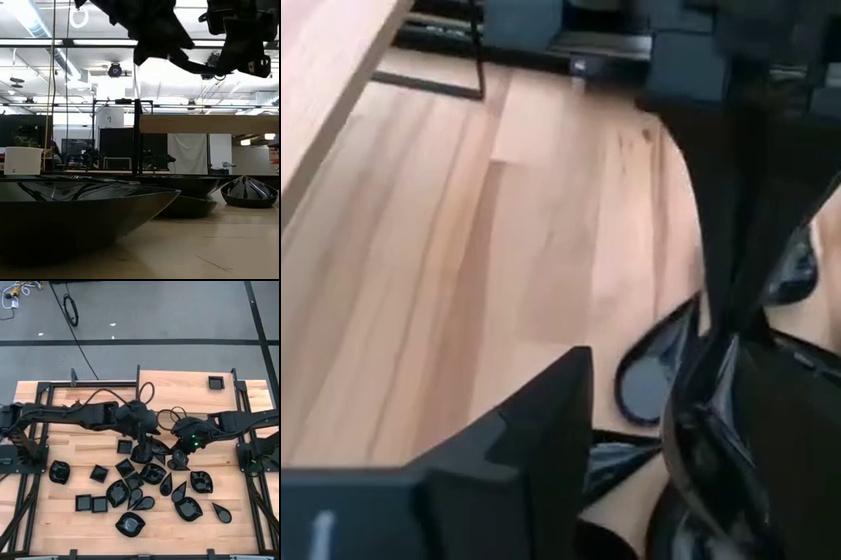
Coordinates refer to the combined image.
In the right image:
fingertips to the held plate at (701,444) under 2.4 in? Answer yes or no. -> Yes
